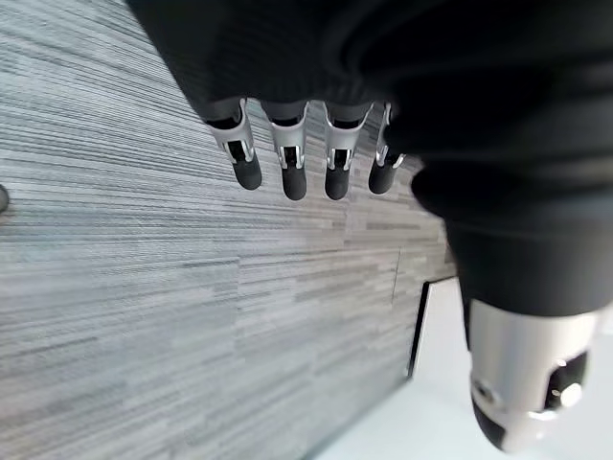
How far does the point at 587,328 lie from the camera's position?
68 millimetres

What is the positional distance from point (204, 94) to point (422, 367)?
1.652 meters

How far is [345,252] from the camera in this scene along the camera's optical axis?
1021mm

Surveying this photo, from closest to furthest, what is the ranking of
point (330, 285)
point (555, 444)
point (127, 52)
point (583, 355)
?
point (583, 355) → point (127, 52) → point (330, 285) → point (555, 444)

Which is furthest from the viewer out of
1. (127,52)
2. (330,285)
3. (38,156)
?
(330,285)

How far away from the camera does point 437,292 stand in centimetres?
147.1

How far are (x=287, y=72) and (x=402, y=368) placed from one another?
161.2 centimetres

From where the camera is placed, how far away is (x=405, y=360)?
1483 millimetres

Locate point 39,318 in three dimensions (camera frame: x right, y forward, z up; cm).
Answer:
(-45.6, 50.0, -11.9)

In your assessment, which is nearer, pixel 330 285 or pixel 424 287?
pixel 330 285

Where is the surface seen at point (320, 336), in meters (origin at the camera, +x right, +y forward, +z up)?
(0.024, 1.010, -0.302)

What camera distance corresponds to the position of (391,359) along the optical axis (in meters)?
1.387

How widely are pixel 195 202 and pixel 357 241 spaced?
0.584 meters

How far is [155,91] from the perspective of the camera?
0.562m

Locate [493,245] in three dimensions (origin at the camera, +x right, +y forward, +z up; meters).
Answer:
(0.039, 0.066, 0.000)

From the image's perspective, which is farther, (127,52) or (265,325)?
(265,325)

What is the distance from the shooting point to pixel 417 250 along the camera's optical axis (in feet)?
4.481

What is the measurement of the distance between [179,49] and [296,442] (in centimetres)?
118.9

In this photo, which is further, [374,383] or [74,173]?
[374,383]

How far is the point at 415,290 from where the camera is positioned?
4.668 ft

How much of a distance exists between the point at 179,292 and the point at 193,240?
120 millimetres

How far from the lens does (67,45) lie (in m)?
0.465

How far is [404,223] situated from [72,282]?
1095 mm
